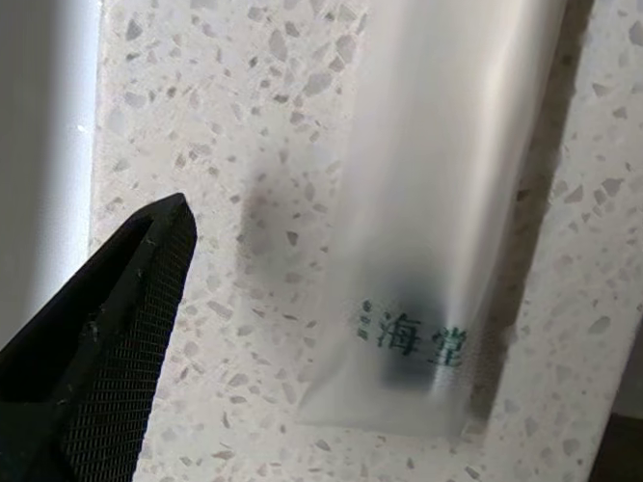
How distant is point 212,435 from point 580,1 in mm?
127

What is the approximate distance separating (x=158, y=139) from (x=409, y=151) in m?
0.053

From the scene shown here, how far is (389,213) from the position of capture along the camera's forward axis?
0.425ft

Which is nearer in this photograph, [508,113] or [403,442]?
[508,113]

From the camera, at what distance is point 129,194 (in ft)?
0.461

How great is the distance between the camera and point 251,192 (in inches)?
5.39

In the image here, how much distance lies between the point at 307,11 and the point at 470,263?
0.197 ft

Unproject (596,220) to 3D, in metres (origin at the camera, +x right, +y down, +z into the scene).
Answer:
(0.059, -0.004, 0.131)

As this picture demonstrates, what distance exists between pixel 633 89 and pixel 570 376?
6.6cm

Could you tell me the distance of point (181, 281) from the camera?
0.114 meters

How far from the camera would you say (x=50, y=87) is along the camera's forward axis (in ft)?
0.888

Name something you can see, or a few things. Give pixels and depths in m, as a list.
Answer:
- long packet [443,139]: 0.125 m

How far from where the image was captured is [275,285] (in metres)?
0.142

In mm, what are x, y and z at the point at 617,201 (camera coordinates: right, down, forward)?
(63, -8, 129)

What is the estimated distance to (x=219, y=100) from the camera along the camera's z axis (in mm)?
132

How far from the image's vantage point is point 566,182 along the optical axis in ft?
0.423

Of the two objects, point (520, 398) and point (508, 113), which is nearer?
point (508, 113)

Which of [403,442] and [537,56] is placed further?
[403,442]
